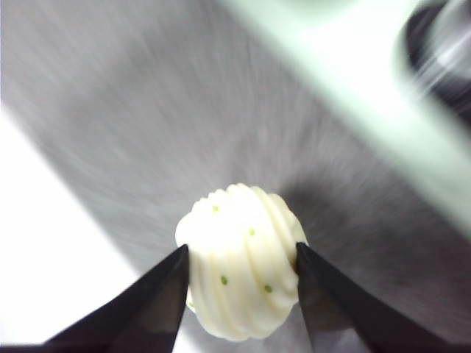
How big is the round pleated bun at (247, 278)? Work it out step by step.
True size ≈ 5.6 cm
Edges: (231, 184), (258, 339)
Size in the image = √((258 - 231)² + (339 - 184)²) = 157 px
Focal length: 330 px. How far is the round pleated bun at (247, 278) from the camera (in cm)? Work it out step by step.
Depth = focal length · true size / size in the image = 330 · 5.6 / 157 = 11.8 cm
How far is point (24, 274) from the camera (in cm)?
21.8
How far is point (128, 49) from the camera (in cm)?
22.1
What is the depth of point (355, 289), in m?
0.087
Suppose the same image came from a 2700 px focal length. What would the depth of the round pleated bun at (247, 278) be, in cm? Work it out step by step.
Depth = focal length · true size / size in the image = 2700 · 5.6 / 157 = 96.3 cm
